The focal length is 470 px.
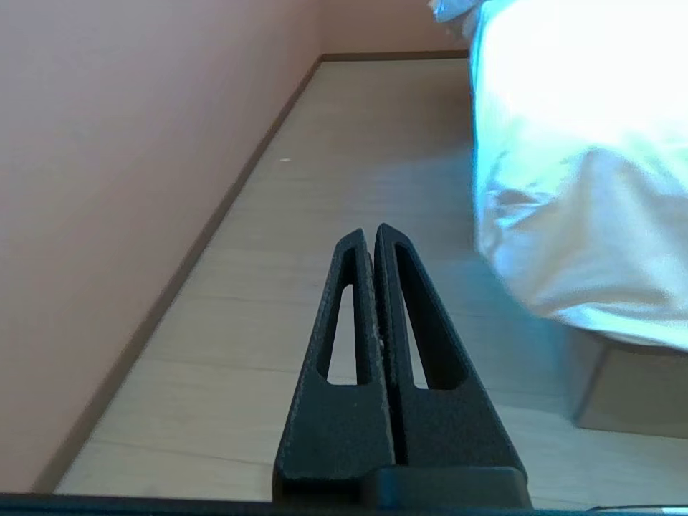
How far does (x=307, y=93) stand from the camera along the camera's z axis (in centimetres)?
222.2

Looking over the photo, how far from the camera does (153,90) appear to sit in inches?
40.59

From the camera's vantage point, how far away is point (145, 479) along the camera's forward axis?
2.618 feet

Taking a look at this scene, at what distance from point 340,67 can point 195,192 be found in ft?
5.103

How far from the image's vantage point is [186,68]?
1169 millimetres

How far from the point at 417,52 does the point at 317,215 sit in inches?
63.81

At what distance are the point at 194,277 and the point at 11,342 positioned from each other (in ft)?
1.766

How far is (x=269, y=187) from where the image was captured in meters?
1.557

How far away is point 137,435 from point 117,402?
0.098 metres

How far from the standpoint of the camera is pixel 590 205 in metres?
0.525

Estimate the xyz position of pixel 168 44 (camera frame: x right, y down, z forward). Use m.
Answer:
(-0.409, -0.497, 1.082)

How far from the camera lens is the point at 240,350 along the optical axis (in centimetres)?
100.8

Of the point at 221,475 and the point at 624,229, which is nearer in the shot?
the point at 624,229

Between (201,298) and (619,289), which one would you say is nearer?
(619,289)

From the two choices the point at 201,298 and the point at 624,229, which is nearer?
the point at 624,229

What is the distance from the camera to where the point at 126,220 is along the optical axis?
958 millimetres

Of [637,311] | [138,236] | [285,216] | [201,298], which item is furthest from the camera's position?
[285,216]

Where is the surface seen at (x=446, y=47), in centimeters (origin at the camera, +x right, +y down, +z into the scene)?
(54.3, -112.8, 254.5)

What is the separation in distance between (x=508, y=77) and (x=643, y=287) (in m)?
0.336

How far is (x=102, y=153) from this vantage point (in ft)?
2.879

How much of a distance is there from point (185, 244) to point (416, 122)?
1100 mm

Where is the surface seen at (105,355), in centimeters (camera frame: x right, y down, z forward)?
(-47.5, 19.4, 91.4)

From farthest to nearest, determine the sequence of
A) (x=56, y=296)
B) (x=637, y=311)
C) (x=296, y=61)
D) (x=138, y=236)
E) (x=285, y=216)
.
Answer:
1. (x=296, y=61)
2. (x=285, y=216)
3. (x=138, y=236)
4. (x=56, y=296)
5. (x=637, y=311)
